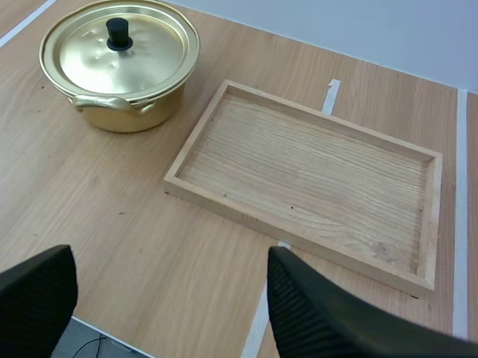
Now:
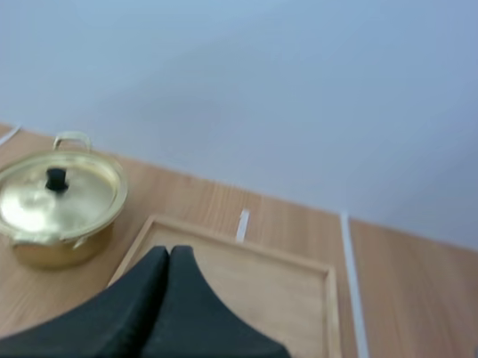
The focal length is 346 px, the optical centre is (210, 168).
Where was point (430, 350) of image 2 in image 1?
out of view
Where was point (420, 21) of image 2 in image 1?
out of view
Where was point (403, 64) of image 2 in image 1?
out of view
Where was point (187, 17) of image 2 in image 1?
out of view
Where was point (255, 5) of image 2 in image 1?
out of view
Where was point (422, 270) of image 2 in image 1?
out of view
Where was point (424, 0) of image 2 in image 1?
out of view
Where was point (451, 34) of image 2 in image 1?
out of view
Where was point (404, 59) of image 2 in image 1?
out of view
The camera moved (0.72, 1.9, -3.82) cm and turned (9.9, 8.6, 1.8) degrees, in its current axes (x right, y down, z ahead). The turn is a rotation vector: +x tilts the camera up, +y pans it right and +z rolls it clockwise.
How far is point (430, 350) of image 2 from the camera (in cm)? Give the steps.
In image 1: out of view, so can't triangulate
Estimated depth ≈ 33.7 cm
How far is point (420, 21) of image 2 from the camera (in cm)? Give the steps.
In image 1: out of view, so can't triangulate
Estimated depth ≈ 38.1 cm
